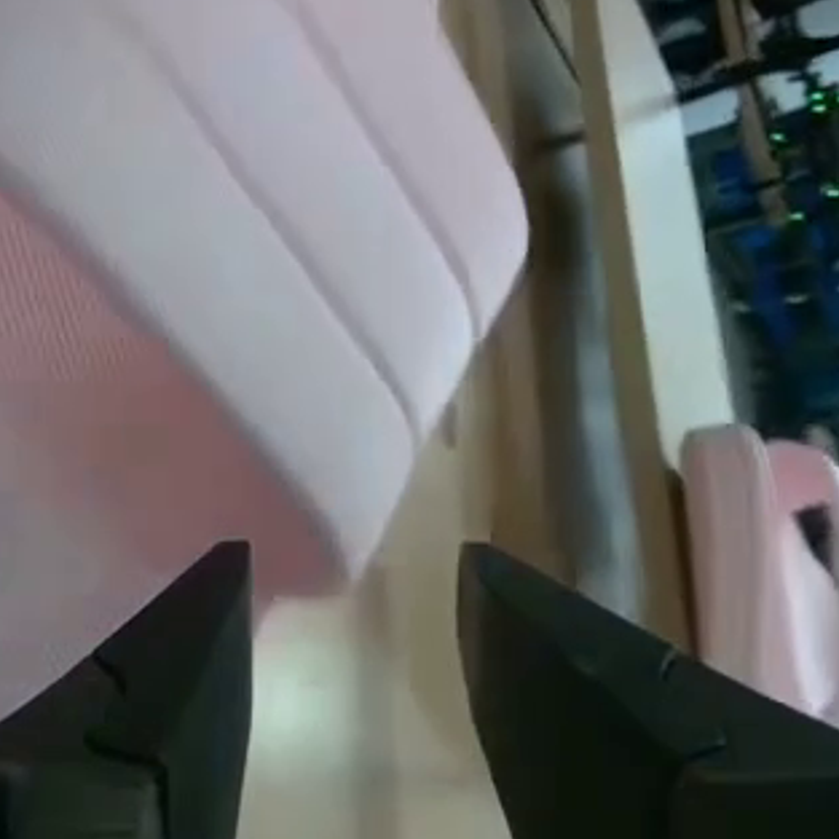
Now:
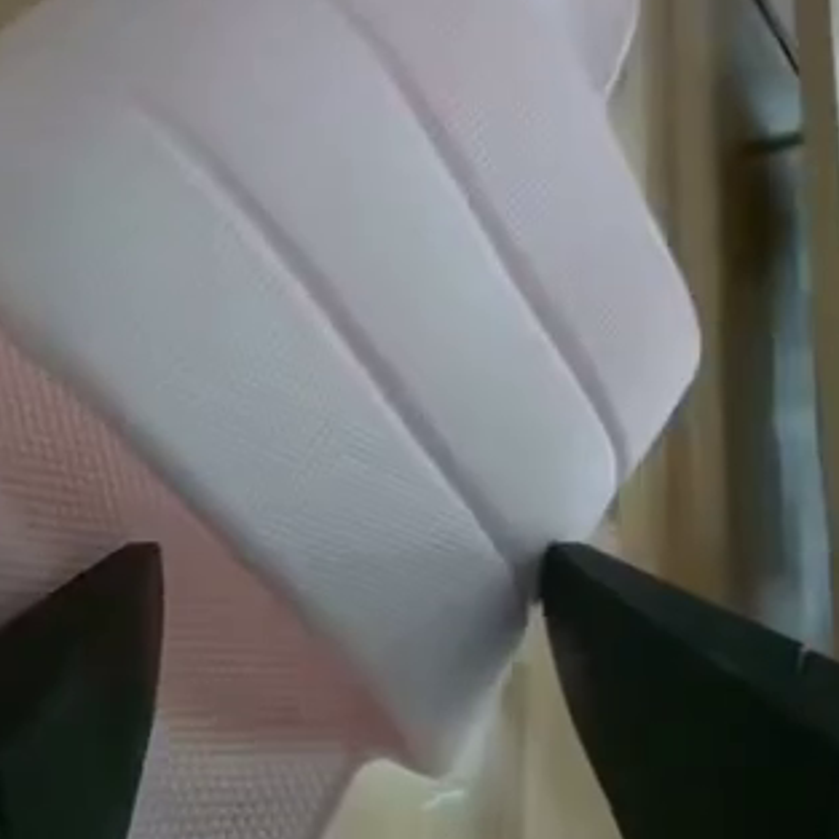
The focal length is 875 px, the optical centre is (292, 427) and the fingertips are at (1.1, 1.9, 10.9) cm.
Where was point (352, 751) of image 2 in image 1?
[264, 601]
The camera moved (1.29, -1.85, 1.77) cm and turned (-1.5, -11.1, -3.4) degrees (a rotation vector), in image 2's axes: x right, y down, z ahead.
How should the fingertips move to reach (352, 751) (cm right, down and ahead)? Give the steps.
Match in image 1: (264, 601)
Lens distortion: small
Corrected for the turn = (264, 601) rotated by (1.5, 11.1, 3.4) degrees = (425, 582)
Parallax in y = 582 - 751 = -169 px
Pixels from centre = 582 - 427 = 155 px
Depth = (focal length * move down - pixels from centre * move ahead) / parallax = (875 * (-1.85) - 155 * 1.77) / (-169) = (-1618.75 - 274.35) / (-169) = -1893.1 / (-169) = 11.2 cm
Right of the camera = (x - centre x) * depth / focal length = (352 - 292) * 11.2 / 875 = 0.8 cm
Down from the camera = (y - centre y) * depth / focal length = (751 - 427) * 11.2 / 875 = 4.1 cm
Offset = (right, down, depth) - fingertips = (0.8, 4.1, 11.2) - (1.1, 1.9, 10.9) = (-0.3, 2.2, 0.3) cm
Is that point where the fingertips would close? no
